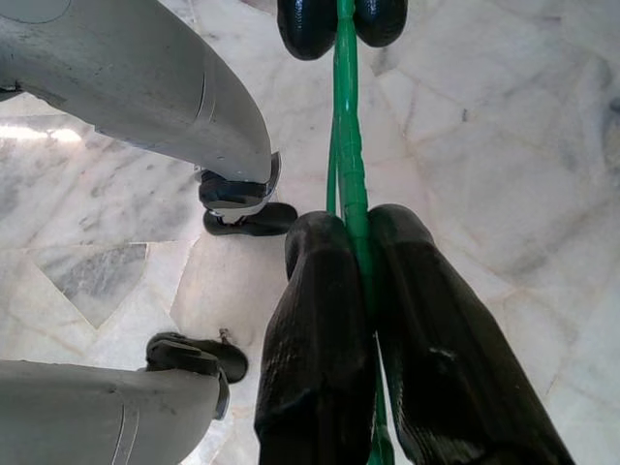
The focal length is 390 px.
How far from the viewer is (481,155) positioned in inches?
34.25

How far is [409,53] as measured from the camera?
3.055 ft

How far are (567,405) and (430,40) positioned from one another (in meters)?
0.846

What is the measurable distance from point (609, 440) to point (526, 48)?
861 millimetres

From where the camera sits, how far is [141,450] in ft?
0.865

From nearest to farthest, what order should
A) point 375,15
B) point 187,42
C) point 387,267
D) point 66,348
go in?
point 387,267 → point 375,15 → point 187,42 → point 66,348

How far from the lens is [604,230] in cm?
83.3

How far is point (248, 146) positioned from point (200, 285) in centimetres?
47.1

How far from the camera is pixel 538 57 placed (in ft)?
3.073

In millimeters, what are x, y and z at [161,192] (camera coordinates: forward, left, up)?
(810, 312, 72)

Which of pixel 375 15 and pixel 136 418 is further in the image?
pixel 136 418

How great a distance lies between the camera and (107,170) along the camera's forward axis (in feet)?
2.698

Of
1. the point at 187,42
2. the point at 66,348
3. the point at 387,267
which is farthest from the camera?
the point at 66,348

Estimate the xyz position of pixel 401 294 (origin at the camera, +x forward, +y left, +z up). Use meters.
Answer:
(0.065, -0.015, -0.011)

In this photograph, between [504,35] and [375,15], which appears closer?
[375,15]

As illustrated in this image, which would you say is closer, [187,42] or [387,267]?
[387,267]

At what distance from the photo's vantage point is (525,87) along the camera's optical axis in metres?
0.917

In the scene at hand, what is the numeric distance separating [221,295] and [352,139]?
0.700 metres

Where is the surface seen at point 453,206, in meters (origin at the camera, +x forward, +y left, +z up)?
(0.833, -0.307, 0.043)

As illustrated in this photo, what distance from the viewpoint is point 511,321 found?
0.774 m

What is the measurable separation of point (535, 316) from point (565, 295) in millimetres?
80

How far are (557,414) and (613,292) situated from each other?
0.910ft

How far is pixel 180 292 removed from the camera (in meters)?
0.757
